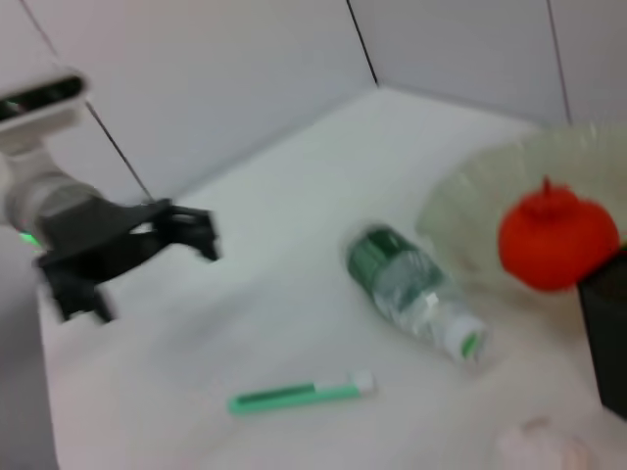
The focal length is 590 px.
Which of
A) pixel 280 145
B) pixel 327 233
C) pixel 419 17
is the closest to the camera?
pixel 327 233

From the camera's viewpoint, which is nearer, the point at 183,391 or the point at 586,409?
the point at 586,409

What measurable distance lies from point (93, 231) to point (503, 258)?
0.32 meters

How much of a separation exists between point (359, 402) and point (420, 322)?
7.7 centimetres

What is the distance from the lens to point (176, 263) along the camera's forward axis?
739 millimetres

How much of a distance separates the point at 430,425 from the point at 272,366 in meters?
0.16

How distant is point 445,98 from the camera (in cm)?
82.3

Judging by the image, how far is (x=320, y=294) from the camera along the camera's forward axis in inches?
22.64

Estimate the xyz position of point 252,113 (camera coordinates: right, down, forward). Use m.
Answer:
(-0.105, -0.190, 0.914)

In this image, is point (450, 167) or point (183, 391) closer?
point (183, 391)

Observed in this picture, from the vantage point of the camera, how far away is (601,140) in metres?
0.53

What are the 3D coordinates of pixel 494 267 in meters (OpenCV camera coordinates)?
(0.148, 0.027, 0.508)

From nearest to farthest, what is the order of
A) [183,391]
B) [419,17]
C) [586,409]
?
1. [586,409]
2. [183,391]
3. [419,17]

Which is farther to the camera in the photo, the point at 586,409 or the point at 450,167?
the point at 450,167

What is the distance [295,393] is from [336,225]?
24.3cm

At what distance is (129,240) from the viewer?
45.8 cm

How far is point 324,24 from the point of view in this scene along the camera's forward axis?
90.6cm

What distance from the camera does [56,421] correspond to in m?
0.58

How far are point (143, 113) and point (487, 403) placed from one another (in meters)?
0.64

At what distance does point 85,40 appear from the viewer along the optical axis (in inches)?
30.82

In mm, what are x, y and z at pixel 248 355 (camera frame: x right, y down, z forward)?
(-66, 110, 543)

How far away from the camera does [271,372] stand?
0.51 meters

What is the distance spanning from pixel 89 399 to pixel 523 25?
0.57 m
